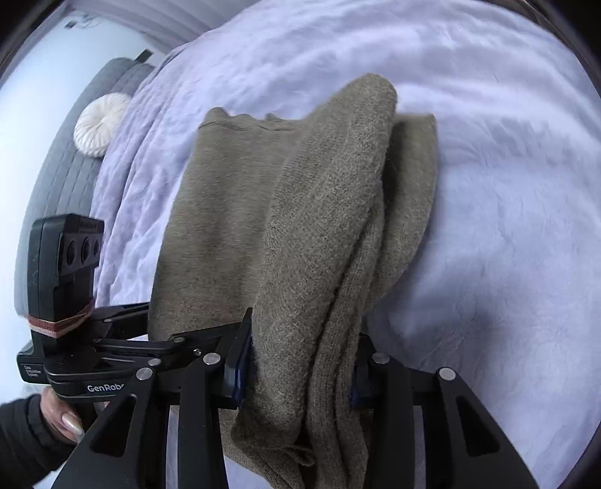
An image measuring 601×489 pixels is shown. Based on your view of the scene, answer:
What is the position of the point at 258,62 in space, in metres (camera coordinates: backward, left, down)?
(-0.277, 0.060, -0.319)

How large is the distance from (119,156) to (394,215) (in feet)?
2.949

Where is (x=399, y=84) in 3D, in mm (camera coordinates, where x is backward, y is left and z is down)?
(-132, -84, -137)

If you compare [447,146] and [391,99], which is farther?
[447,146]

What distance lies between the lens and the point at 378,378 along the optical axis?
68 mm

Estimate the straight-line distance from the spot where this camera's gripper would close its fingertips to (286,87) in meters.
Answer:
0.235

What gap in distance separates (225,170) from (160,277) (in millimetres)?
108

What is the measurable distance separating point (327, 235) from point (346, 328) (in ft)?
0.109

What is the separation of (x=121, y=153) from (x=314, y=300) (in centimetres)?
88.9

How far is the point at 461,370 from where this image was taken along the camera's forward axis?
8.6cm

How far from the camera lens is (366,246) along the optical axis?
81 mm

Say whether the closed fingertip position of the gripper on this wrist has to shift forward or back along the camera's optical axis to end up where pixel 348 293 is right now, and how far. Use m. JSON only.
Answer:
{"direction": "back", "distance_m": 0.051}

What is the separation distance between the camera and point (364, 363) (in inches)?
3.00

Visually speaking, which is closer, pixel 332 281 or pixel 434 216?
pixel 332 281

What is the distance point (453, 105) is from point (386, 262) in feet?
0.400

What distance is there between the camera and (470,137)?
0.326ft

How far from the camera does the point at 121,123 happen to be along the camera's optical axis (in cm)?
65.1

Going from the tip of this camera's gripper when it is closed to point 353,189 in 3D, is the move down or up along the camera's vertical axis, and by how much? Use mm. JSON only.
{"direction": "up", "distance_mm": 60}

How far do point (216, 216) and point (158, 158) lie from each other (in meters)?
0.411

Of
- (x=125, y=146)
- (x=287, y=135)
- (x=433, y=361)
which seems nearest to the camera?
(x=433, y=361)

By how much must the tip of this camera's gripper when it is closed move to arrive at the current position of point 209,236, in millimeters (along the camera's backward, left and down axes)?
(-49, 70, -53)

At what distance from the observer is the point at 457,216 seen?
0.103 metres

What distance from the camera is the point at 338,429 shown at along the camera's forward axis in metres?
0.071

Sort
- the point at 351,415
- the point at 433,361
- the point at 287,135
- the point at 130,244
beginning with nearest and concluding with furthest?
the point at 351,415
the point at 433,361
the point at 287,135
the point at 130,244

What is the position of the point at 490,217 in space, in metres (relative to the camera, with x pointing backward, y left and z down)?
(-0.092, -0.108, -0.022)

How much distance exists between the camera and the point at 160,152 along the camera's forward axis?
444 mm

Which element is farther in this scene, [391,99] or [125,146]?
[125,146]
